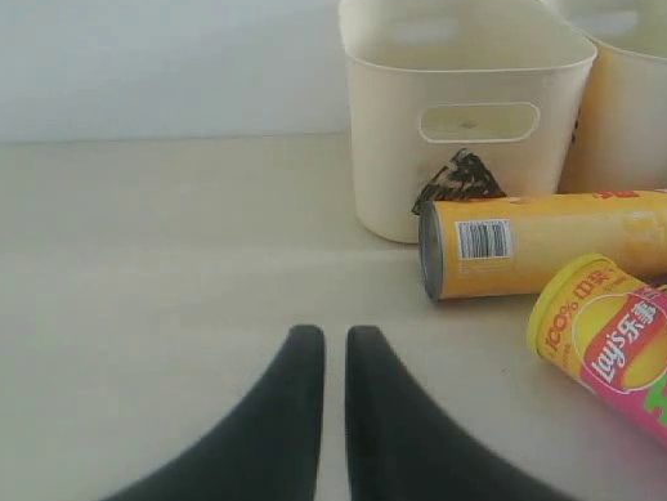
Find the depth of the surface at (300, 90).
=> I'd estimate 66.6 cm.
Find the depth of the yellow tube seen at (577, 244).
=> I'd estimate 40.7 cm.
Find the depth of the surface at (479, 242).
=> I'd estimate 40.2 cm.
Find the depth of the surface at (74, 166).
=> I'd estimate 63.5 cm.
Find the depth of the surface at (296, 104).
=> I'd estimate 67.6 cm.
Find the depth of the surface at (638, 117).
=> I'd estimate 45.3 cm.
